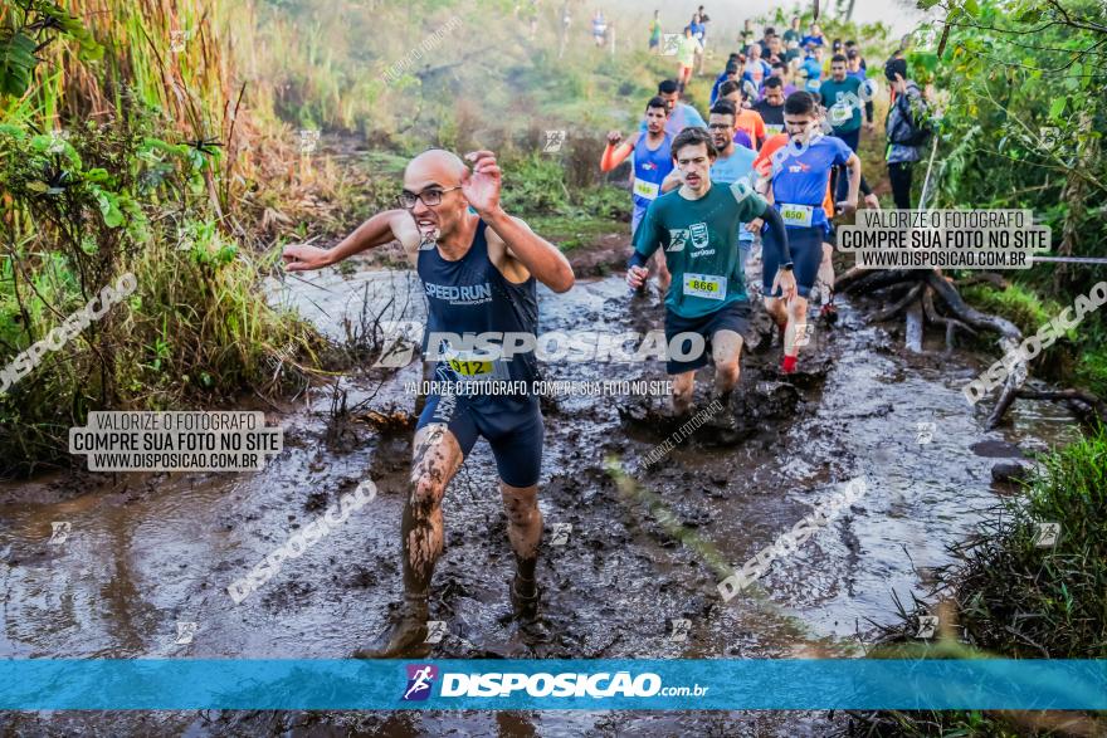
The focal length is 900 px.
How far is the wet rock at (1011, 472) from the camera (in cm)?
577.7
